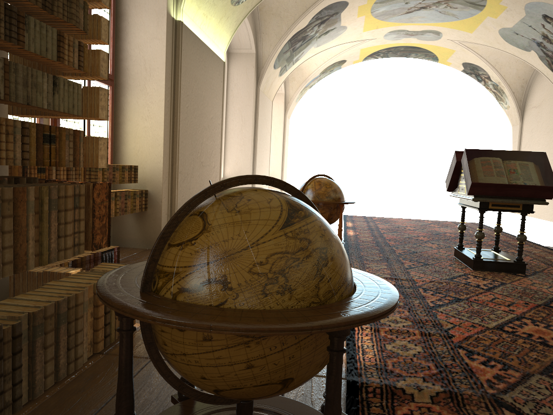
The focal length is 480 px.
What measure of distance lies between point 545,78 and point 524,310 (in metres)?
18.3

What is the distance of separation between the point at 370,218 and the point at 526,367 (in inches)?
486

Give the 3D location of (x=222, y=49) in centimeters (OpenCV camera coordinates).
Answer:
(-126, -390, 1119)

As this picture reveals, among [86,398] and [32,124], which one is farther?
[32,124]

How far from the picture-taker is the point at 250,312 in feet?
5.31

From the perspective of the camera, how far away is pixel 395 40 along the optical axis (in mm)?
21325

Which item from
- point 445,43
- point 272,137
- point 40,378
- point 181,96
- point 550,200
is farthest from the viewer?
point 272,137

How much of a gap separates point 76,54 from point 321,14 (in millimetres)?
13273

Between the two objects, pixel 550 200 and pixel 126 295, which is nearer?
pixel 126 295

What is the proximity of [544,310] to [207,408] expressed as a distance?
457cm

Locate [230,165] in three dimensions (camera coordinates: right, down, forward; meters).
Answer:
(-1.53, -1.74, 16.02)

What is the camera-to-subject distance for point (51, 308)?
2991mm

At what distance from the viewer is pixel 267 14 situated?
1479cm

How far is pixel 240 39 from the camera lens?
49.9 ft

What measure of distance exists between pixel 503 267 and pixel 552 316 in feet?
8.07

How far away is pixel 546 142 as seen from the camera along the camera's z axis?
19629 millimetres

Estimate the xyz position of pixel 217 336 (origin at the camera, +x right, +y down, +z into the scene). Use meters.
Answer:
(-0.21, 0.42, 1.69)

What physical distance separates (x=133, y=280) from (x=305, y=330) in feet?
2.75

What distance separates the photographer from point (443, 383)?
11.1 ft

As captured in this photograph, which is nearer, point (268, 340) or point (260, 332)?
point (260, 332)

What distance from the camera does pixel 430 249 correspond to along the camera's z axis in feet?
32.0

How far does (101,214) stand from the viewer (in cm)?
418

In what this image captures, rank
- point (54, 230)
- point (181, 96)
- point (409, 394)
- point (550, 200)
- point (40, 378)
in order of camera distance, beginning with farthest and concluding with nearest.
point (550, 200), point (181, 96), point (54, 230), point (409, 394), point (40, 378)
